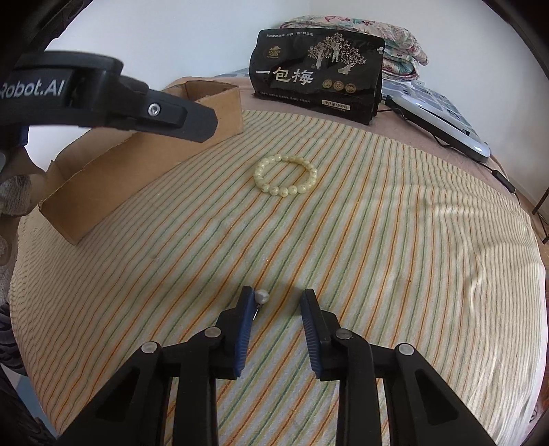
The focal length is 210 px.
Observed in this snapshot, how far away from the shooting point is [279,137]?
0.751ft

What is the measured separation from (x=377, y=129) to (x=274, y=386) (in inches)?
13.32

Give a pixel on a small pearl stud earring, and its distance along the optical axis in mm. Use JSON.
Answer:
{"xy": [261, 297], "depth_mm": 119}

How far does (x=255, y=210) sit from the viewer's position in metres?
0.161

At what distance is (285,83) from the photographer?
29.3 cm

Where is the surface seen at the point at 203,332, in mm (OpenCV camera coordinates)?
(-29, 38, 75)

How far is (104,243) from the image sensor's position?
147 millimetres

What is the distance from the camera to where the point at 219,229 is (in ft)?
0.496

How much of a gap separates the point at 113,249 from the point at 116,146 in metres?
0.090

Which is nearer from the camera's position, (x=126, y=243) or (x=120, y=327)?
(x=120, y=327)

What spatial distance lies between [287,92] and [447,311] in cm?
37.6

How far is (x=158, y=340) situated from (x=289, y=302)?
86 millimetres

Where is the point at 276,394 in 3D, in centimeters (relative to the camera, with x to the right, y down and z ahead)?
(0.0, 8.2, 8.9)

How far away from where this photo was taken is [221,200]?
16.9 cm

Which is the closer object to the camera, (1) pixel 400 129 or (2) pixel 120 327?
(2) pixel 120 327

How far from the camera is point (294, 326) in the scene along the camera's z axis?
112 mm

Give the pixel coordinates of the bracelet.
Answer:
[285,175]

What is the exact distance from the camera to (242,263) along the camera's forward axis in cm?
13.5
